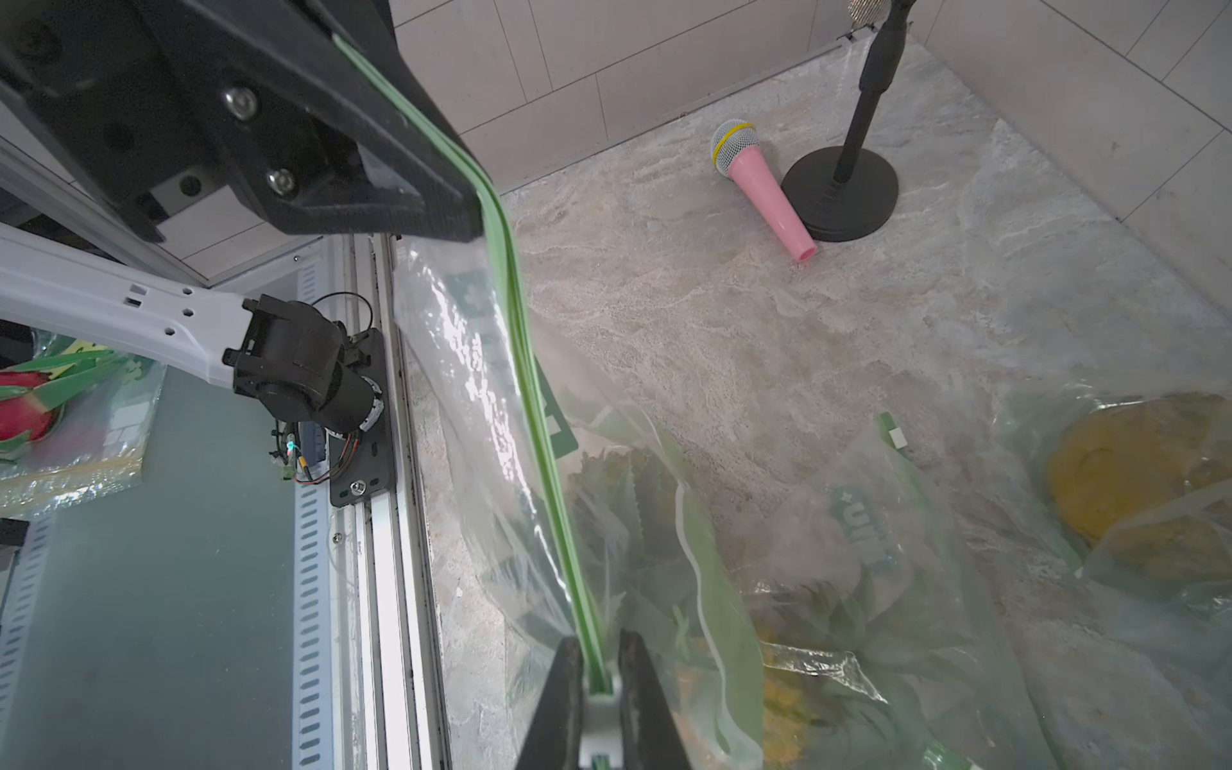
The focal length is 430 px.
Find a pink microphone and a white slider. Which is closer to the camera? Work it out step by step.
Pink microphone: pixel (767, 194), depth ≈ 46.1 cm
White slider: pixel (600, 712), depth ≈ 7.5 cm
Compare the depths: 7.5 < 46.1
Closer to the camera: white slider
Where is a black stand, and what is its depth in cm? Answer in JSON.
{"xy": [840, 194], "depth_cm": 45.9}
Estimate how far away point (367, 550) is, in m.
0.442
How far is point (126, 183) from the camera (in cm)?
12.7
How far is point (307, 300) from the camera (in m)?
0.592
